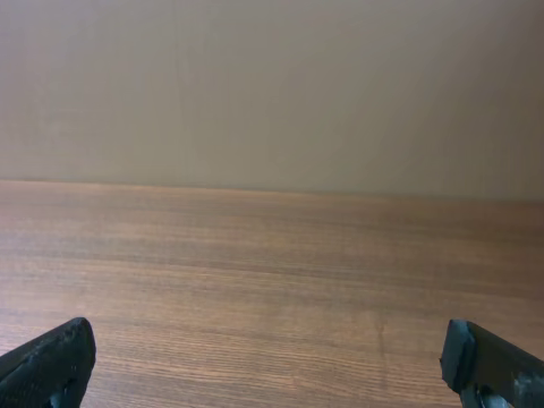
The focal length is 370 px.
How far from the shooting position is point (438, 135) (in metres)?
0.564

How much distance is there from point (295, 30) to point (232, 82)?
4.70 inches

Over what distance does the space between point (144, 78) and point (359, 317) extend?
0.476 meters

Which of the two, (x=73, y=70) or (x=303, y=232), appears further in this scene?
(x=73, y=70)

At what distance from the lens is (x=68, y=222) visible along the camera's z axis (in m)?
0.538

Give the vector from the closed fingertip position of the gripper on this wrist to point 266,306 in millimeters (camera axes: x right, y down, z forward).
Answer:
(-6, 69, 279)

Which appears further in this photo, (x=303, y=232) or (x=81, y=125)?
(x=81, y=125)

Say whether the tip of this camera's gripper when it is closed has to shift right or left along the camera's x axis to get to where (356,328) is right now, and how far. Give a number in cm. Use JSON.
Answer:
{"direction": "right", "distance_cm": 7.9}

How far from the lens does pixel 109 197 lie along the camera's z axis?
2.018 ft

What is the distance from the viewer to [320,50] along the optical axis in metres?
0.529

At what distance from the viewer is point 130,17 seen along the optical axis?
21.24 inches

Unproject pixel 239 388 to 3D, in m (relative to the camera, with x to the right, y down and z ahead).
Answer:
(-0.025, 0.145, 0.288)

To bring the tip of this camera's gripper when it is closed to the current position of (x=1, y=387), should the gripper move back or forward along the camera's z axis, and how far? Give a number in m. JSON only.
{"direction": "back", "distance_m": 0.032}

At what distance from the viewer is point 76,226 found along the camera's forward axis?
527 millimetres

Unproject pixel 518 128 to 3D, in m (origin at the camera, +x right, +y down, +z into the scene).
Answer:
(0.370, -0.113, 0.544)

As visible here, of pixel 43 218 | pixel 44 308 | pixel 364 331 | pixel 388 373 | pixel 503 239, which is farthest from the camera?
pixel 43 218

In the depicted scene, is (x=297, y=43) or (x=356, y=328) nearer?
(x=356, y=328)

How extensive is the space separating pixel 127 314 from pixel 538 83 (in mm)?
610

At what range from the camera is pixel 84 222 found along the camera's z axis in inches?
21.17

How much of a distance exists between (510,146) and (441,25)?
21.6cm

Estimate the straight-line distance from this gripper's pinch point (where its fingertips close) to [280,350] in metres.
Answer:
0.246

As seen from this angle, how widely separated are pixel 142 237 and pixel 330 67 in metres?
0.361

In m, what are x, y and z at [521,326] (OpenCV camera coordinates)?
(0.237, 0.116, 0.343)

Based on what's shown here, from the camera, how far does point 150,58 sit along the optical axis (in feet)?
1.849

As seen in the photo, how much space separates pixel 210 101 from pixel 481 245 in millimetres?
442

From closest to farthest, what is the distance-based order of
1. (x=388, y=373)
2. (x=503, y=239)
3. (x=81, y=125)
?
(x=388, y=373), (x=503, y=239), (x=81, y=125)

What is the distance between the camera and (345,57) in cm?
52.9
